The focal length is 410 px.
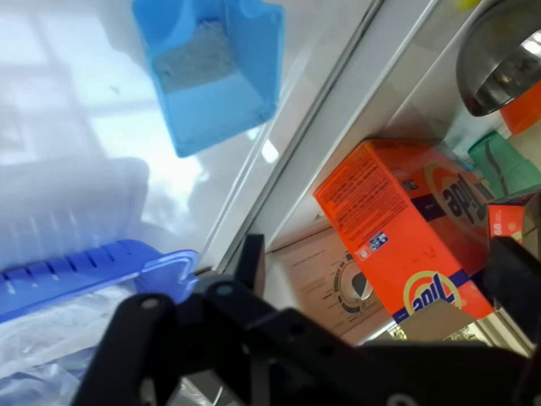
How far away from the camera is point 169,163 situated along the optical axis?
298mm

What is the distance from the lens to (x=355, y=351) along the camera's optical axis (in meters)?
0.084

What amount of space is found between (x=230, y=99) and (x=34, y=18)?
0.382 feet

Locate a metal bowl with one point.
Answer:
[519, 51]

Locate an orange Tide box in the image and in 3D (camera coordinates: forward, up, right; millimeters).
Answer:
(400, 225), at (426, -24, 137)

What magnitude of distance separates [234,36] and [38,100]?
103mm

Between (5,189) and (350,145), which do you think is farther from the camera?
(350,145)

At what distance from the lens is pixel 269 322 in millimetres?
94

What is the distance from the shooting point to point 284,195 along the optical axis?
492 millimetres

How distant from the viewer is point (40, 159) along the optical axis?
0.234 metres

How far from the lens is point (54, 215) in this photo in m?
0.279

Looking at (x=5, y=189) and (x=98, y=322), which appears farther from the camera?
(x=98, y=322)

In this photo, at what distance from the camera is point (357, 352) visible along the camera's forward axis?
3.26 inches

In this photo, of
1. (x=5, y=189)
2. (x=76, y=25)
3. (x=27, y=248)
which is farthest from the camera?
(x=27, y=248)

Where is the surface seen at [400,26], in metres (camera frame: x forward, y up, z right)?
(0.324, 0.141, 0.103)

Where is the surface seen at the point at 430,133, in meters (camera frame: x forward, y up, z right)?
(0.553, 0.094, 0.219)

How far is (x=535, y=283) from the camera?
0.125 m

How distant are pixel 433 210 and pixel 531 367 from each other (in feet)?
1.236

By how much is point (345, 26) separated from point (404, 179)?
21.0 centimetres
